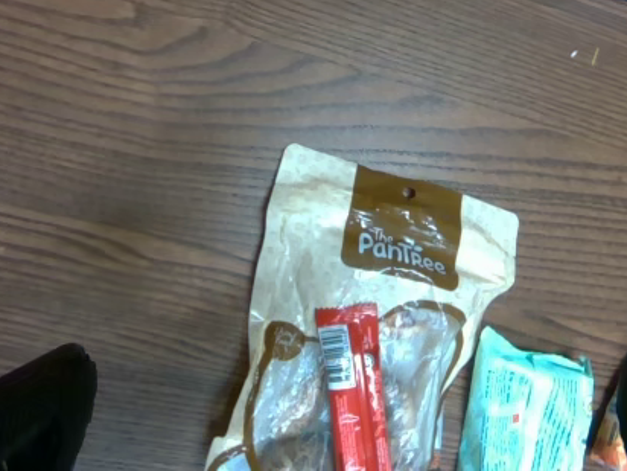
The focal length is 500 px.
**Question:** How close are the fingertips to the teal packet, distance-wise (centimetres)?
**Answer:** 23.7 cm

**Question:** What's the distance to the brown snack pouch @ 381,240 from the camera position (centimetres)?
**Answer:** 27.3 cm

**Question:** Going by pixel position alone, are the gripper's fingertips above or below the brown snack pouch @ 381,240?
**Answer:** below

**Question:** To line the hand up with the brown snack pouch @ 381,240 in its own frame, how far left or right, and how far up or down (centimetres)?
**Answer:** 1.7 cm right / 6.9 cm down

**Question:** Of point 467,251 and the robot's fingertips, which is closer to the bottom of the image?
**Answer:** the robot's fingertips

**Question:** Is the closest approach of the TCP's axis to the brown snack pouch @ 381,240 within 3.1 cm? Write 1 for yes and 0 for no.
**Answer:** 0

